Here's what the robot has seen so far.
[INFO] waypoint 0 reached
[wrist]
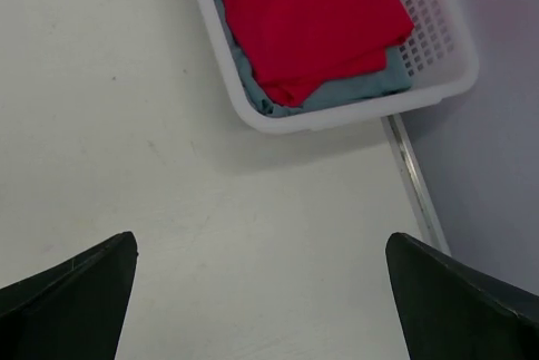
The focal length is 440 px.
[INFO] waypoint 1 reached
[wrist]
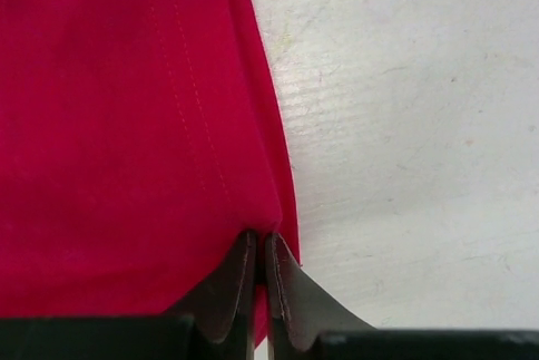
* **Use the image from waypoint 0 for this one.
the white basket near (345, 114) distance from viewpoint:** 41 cm
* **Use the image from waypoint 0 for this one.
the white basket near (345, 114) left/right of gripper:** Right
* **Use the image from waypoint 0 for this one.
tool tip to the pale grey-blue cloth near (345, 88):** 38 cm
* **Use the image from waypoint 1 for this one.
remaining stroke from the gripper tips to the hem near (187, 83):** 3 cm
